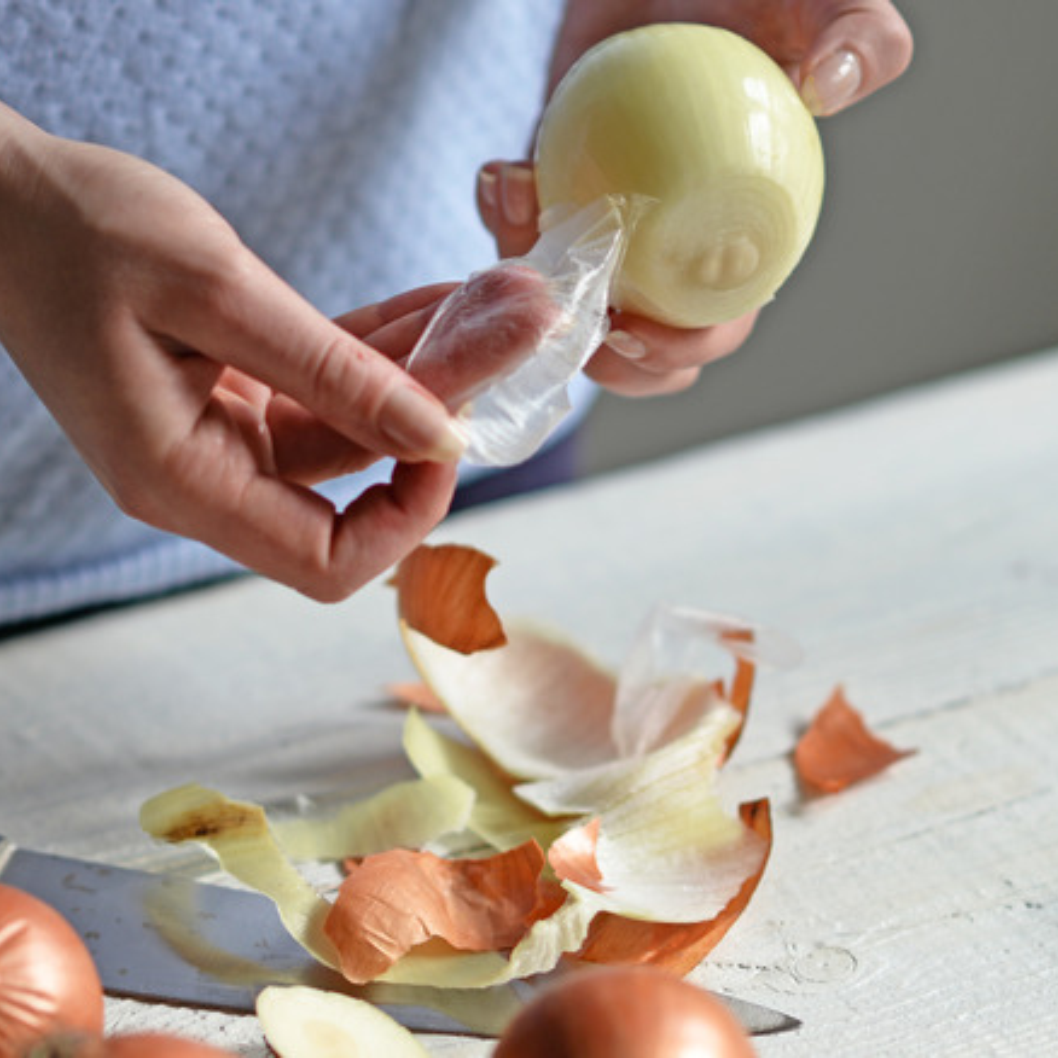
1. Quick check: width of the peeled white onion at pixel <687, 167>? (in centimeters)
8 centimeters
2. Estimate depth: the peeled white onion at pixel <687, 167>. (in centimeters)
78 centimeters
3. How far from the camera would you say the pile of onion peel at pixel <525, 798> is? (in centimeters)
85 centimeters
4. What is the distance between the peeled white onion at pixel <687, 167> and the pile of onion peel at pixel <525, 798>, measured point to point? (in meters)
0.19 meters
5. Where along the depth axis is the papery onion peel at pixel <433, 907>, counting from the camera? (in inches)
31 inches
